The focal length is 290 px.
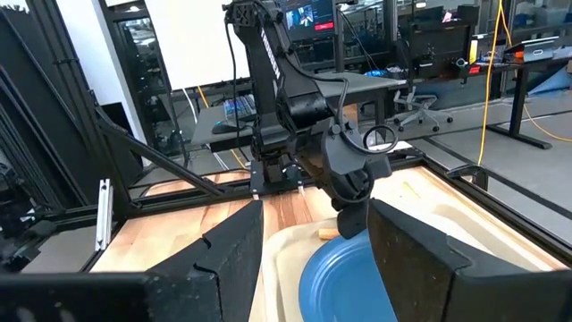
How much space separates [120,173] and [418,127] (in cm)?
351.1

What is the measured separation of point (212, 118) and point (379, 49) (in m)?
2.845

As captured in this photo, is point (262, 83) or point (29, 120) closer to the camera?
point (262, 83)

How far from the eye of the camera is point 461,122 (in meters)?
3.506

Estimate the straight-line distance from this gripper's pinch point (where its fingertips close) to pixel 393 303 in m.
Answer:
0.039

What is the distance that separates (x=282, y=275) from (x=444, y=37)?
241.1 cm

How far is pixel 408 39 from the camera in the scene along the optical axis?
2.215 metres

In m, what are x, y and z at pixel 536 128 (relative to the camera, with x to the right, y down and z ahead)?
(2.702, -0.351, 3.149)

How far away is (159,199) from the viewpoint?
2.376 feet

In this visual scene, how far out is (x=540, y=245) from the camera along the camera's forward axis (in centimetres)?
42.2

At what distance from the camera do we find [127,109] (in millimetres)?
3350

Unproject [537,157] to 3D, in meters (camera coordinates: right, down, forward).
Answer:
(2.190, -0.022, 2.542)

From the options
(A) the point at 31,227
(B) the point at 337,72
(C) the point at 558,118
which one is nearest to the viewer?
(A) the point at 31,227

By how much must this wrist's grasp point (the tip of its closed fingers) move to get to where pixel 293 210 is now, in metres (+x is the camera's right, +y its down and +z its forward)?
(-0.005, 0.089, 0.512)

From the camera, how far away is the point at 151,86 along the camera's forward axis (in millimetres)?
3545

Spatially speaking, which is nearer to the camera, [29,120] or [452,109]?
[29,120]

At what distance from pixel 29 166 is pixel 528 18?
17.801ft

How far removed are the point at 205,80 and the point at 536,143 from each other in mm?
3365

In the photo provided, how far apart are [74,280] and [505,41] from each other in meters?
3.654

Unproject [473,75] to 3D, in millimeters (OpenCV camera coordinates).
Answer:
(1478, -687, 2326)

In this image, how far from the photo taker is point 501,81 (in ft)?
12.984

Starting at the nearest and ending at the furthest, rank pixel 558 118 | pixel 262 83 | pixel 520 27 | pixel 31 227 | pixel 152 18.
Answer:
pixel 262 83, pixel 31 227, pixel 152 18, pixel 558 118, pixel 520 27

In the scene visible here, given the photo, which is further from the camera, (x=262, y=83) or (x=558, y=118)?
(x=558, y=118)

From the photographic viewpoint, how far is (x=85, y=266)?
0.536 metres

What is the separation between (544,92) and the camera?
14.179ft

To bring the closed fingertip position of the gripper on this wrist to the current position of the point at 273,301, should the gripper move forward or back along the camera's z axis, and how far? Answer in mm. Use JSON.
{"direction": "forward", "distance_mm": 282}

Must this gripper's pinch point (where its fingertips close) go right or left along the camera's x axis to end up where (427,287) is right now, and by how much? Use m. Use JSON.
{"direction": "right", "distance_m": 0.022}
